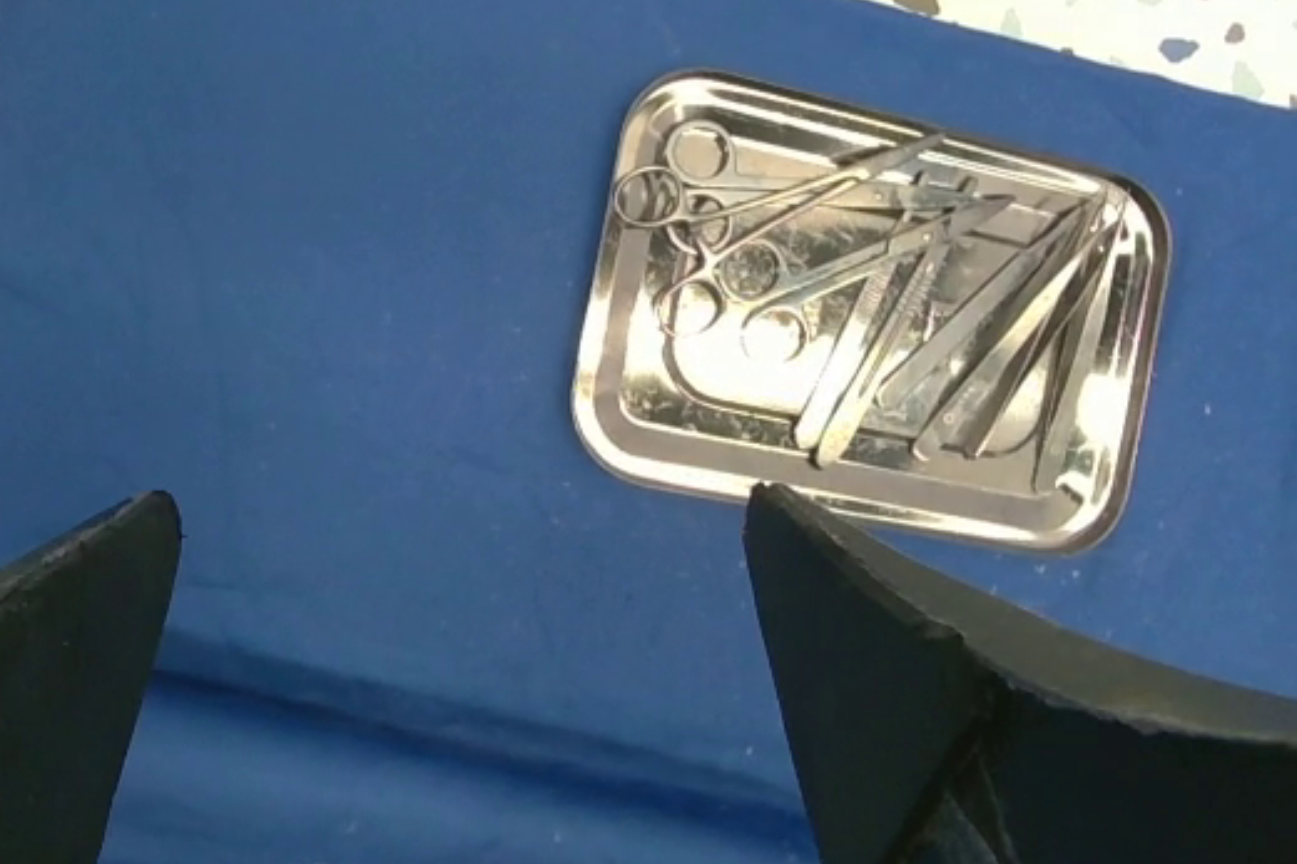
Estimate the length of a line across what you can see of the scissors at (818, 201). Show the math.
Real span ≈ 14.0 cm
Edge pixels: (655, 297), (937, 132)
Apparent span = √((937 - 655)² + (297 - 132)²) = 327 px
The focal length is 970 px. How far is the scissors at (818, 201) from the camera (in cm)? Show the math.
Depth = focal length × real span / apparent span = 970 × 14.0 / 327 = 41.5 cm
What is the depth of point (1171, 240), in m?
0.418
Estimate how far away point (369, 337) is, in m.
0.370
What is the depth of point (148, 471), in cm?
35.7
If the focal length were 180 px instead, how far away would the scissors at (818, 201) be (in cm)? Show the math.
Depth = focal length × real span / apparent span = 180 × 14.0 / 327 = 7.7 cm
